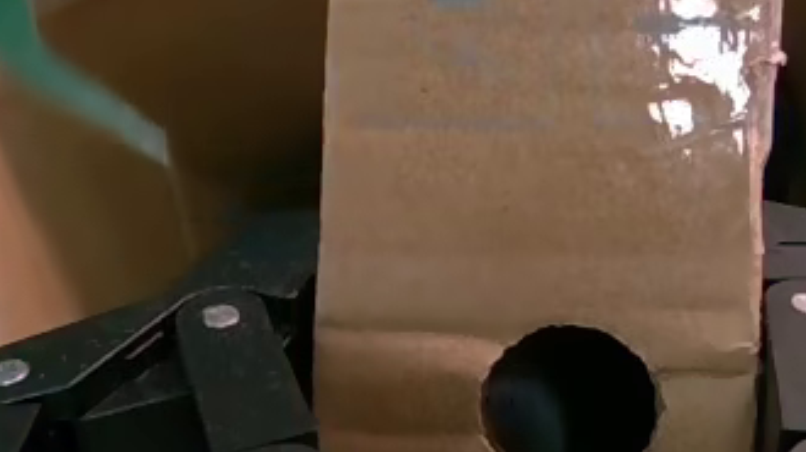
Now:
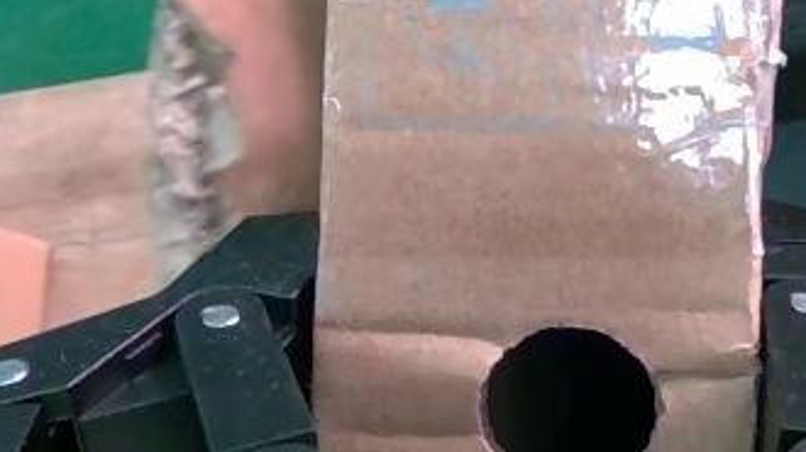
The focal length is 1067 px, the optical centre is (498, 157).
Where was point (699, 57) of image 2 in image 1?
moved
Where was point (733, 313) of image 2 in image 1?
moved
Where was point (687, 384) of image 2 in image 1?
moved
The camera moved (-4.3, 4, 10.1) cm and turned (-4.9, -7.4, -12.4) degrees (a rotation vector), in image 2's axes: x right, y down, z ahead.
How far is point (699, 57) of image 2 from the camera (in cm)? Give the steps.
Match in image 1: it moved, so can't triangulate
Depth by eye ≈ 11.8 cm
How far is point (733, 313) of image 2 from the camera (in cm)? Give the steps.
Match in image 1: it moved, so can't triangulate
Depth by eye ≈ 11.6 cm
